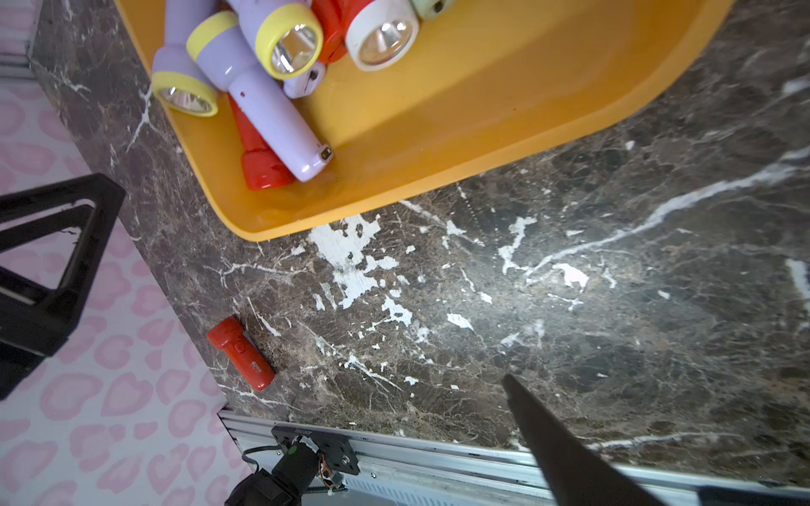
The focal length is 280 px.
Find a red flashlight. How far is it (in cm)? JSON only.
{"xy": [226, 336], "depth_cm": 44.0}
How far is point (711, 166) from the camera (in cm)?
16.7
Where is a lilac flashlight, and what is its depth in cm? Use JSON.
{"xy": [217, 46], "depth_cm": 19.1}
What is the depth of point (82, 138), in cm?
49.3
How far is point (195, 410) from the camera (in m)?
0.632
